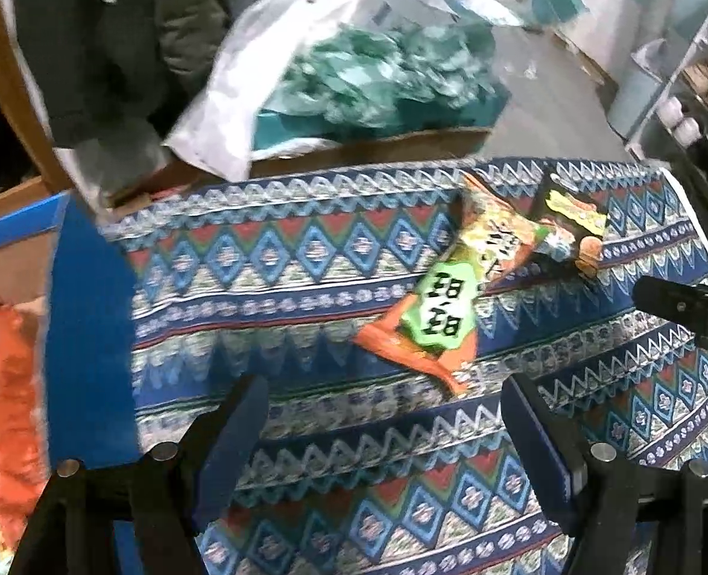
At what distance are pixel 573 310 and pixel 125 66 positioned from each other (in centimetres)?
59.1

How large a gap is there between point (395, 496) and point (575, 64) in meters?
1.787

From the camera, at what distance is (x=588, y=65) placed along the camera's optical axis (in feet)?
3.924

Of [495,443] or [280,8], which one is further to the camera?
[280,8]

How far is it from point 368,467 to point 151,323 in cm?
19.0

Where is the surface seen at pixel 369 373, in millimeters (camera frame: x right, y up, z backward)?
(10, -61, -256)

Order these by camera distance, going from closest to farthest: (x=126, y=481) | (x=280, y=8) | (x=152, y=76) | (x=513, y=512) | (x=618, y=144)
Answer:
(x=126, y=481) → (x=513, y=512) → (x=280, y=8) → (x=152, y=76) → (x=618, y=144)

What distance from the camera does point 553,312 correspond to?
0.290 m

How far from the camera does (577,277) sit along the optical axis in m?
0.305

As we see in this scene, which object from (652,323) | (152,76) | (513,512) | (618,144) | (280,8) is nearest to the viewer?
(513,512)

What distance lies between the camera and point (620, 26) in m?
0.937

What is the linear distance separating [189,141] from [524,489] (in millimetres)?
509

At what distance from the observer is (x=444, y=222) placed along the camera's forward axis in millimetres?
308

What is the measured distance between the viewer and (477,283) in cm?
22.3

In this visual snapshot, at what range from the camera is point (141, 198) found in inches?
25.60

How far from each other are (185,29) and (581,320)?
0.513 metres

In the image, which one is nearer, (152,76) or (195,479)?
(195,479)

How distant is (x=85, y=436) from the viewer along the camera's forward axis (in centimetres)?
15.1

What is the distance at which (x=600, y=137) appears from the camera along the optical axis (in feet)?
3.215

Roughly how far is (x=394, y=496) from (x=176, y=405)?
156 millimetres

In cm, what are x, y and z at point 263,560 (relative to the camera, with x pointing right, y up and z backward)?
(-6.0, -17.1, -18.0)

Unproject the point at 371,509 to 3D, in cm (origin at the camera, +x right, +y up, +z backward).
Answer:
(0.9, -14.5, -21.1)

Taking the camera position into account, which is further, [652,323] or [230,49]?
[230,49]
